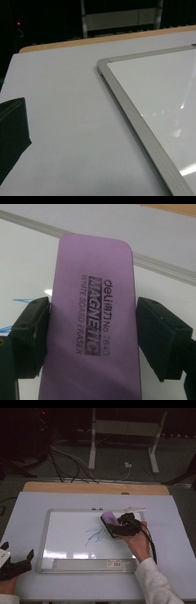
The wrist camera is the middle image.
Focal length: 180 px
Query: Find the distance between the eraser at pixel (94, 305) and the camera.
Result: 9.4 centimetres
Query: Tell me the distance from the viewpoint to the spot at pixel (91, 222).
Result: 27.3 centimetres
Query: Along the viewing direction, how far away is the spot at pixel (149, 259)?
Result: 21.7 centimetres
Query: What depth would a depth sensor at the camera report for the spot at pixel (120, 235)?
Result: 25.5 centimetres
Query: Between the spot at pixel (105, 335) and the eraser at pixel (94, 305), how far is it?
Result: 1.7 centimetres
Query: Please compare the spot at pixel (136, 386) and the spot at pixel (19, 291) and say which is nearer to the camera.
Result: the spot at pixel (136, 386)
Query: For this image, determine the depth of the spot at pixel (34, 333).
Result: 6.8 centimetres
